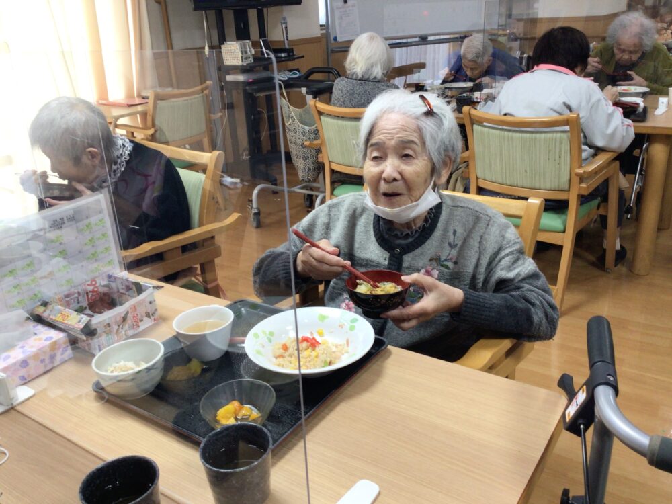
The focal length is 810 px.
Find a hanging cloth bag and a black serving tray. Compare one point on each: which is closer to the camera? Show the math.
Hanging cloth bag: pixel (300, 136), depth ≈ 307.8 cm
Black serving tray: pixel (228, 368), depth ≈ 132.8 cm
Depths: 132.8 < 307.8
Closer to the camera: black serving tray
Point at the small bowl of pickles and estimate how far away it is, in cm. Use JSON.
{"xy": [238, 402], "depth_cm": 123.4}
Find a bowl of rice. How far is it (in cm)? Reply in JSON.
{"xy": [313, 341], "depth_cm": 142.1}
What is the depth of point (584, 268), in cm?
304.8
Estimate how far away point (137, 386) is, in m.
1.286
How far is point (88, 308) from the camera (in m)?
1.368
